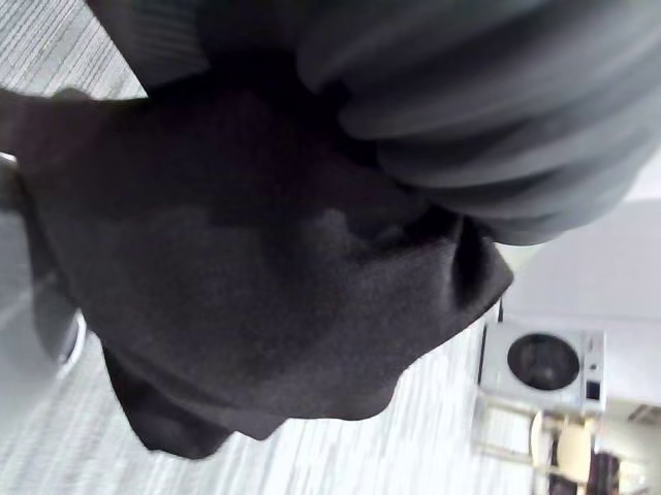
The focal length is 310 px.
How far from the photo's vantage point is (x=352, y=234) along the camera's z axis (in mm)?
67

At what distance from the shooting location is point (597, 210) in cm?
6.4

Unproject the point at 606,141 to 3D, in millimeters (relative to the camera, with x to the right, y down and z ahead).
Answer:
(47, -20, 55)

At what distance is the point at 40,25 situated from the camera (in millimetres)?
472

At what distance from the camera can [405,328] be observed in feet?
0.234

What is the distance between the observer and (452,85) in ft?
0.165

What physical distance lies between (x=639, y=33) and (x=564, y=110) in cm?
1.3

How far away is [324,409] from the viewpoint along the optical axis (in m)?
0.077

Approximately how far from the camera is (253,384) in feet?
0.250

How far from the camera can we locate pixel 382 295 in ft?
0.224

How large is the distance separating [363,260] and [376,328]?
0.052 ft

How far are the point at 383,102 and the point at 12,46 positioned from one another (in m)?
0.689

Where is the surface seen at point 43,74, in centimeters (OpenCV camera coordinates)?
(-45.5, -28.0, 47.5)

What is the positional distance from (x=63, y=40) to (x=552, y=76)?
724 mm

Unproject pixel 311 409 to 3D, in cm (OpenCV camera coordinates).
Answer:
(-0.7, 3.8, 7.7)

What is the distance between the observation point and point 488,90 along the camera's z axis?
0.050 metres

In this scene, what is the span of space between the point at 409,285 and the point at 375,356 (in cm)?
1.8

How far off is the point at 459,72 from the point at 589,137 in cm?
2.6
